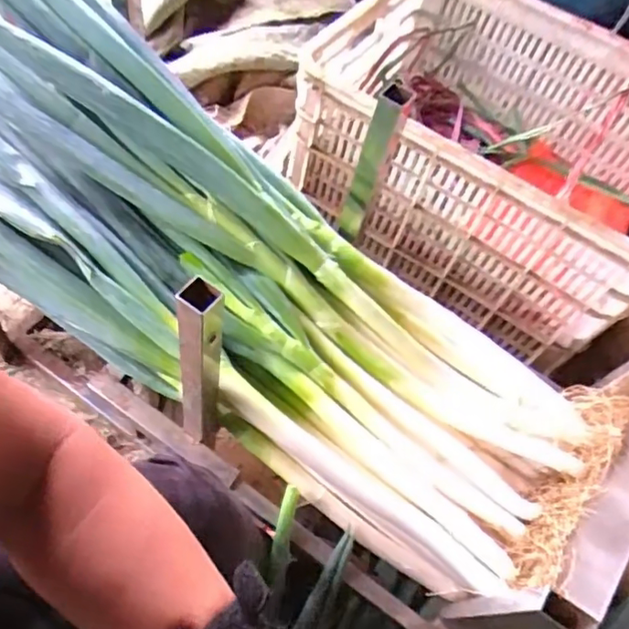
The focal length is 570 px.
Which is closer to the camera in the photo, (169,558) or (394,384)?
(169,558)

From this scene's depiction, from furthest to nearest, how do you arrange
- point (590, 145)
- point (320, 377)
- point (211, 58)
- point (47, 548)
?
point (211, 58)
point (590, 145)
point (320, 377)
point (47, 548)

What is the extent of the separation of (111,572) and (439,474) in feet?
1.330

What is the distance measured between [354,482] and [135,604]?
322 mm

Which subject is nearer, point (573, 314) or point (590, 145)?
point (573, 314)

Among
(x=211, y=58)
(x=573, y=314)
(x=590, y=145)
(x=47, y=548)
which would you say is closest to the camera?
(x=47, y=548)

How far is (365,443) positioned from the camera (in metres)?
0.556

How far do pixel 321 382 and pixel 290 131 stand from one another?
639 millimetres

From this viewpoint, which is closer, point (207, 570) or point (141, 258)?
point (207, 570)

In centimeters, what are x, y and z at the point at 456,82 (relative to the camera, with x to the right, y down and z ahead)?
(20.7, -34.7, 100.2)

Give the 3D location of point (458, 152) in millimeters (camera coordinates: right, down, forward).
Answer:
(153, -174, 713)

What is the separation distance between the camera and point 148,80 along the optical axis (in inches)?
23.12

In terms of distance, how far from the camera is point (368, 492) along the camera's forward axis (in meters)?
0.530

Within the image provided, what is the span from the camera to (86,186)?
1.930 feet

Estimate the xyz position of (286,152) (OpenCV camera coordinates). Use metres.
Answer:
(-0.062, -0.279, 1.082)

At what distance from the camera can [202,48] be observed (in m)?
1.072

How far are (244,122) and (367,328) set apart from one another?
60.0 centimetres

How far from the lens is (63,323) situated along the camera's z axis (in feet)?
1.965

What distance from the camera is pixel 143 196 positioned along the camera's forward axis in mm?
572

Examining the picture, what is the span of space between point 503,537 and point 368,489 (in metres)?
0.140

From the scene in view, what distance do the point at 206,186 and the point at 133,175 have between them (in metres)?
0.073

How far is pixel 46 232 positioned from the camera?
1.739 feet

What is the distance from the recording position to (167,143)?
0.562 metres
